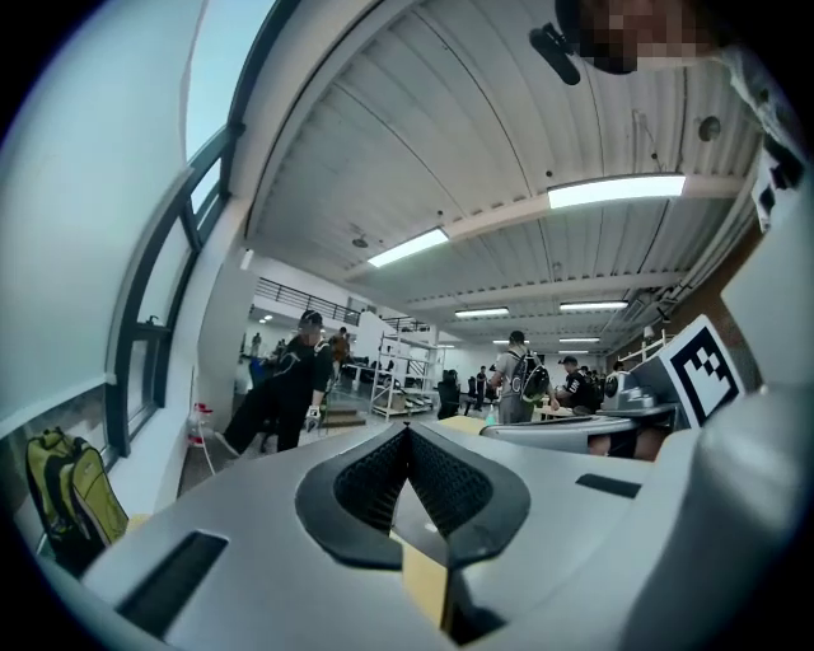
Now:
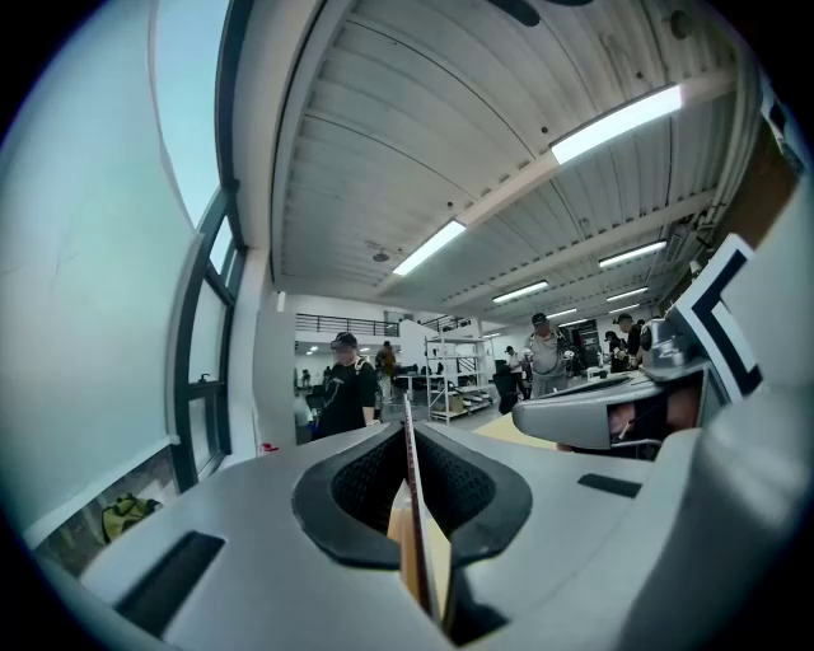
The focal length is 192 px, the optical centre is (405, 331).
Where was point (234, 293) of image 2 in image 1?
[204, 238]
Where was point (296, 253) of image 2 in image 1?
[277, 215]
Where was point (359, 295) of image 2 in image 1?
[328, 275]
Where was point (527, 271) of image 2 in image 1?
[493, 295]
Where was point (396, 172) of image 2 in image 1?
[399, 166]
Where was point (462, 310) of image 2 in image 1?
[424, 316]
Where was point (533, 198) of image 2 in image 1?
[517, 231]
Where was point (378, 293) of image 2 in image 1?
[347, 277]
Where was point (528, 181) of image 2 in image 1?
[518, 214]
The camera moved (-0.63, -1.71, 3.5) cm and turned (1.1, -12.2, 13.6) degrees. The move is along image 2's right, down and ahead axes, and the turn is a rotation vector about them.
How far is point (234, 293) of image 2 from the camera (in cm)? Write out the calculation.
In image 1: (204, 238)
Lens distortion: too large to triangulate
Depth: about 155.8 cm
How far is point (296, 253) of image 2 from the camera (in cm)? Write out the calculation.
In image 1: (277, 215)
Lens distortion: too large to triangulate
Depth: about 241.2 cm
